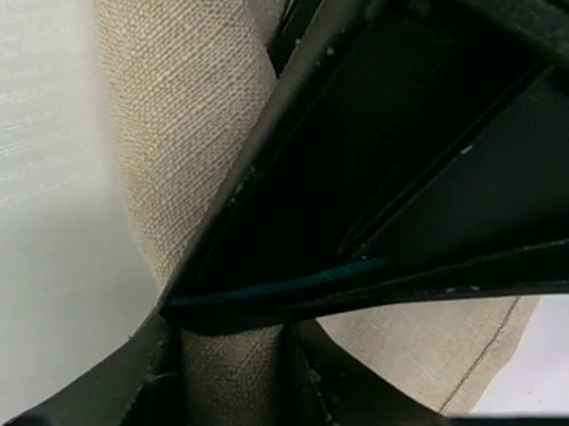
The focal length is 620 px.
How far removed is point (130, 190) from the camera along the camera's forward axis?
127mm

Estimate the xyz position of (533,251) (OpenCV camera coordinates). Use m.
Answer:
(0.041, 0.006, 0.103)

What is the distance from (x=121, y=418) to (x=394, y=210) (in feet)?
0.177

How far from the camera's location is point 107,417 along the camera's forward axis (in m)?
0.076

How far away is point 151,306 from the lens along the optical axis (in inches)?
5.94

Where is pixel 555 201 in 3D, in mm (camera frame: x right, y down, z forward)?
(42, -2, 98)

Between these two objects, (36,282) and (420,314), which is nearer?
(36,282)

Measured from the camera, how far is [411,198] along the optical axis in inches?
3.93

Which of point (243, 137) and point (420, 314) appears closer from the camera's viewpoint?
point (243, 137)

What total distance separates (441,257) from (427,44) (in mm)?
38

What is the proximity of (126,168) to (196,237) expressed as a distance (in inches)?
1.01

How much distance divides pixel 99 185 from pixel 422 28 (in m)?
0.085

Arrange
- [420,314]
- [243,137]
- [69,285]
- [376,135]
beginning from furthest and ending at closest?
[420,314] > [69,285] > [243,137] > [376,135]

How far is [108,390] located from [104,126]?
2.77 inches

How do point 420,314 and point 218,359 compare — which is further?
point 420,314

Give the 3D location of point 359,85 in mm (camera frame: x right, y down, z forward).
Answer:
(11, -18, 90)

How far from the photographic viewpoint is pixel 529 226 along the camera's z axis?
102mm

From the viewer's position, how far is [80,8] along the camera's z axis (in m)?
0.131

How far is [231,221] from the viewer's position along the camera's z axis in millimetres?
106

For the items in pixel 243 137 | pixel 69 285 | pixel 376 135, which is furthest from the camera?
pixel 69 285

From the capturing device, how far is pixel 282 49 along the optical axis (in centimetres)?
13.0

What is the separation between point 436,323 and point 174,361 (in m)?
0.111

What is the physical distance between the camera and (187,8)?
117 mm
